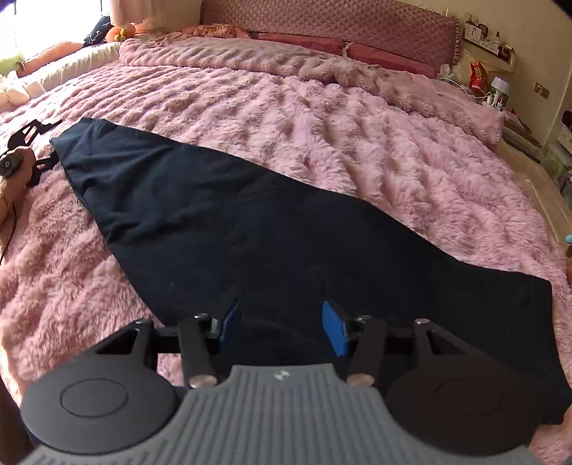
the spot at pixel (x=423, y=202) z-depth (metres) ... 0.323
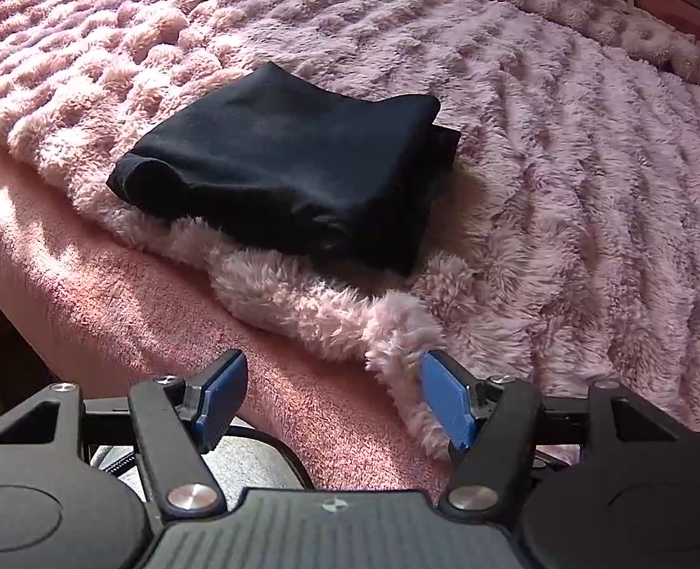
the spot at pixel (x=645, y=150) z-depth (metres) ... 0.511
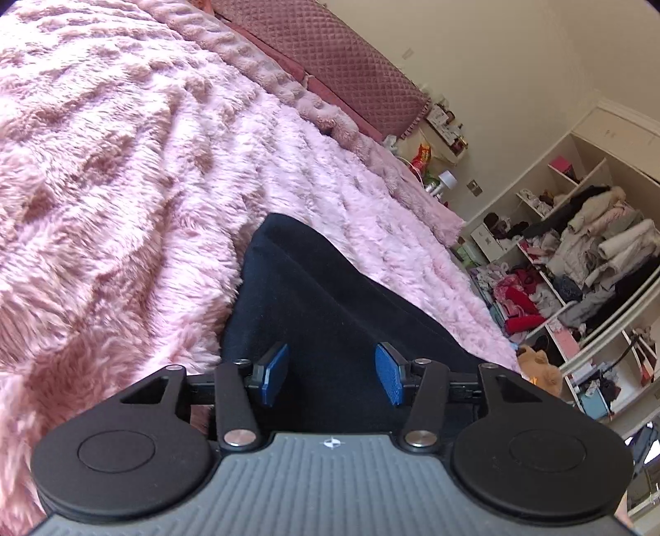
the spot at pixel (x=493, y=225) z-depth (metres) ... 2.638
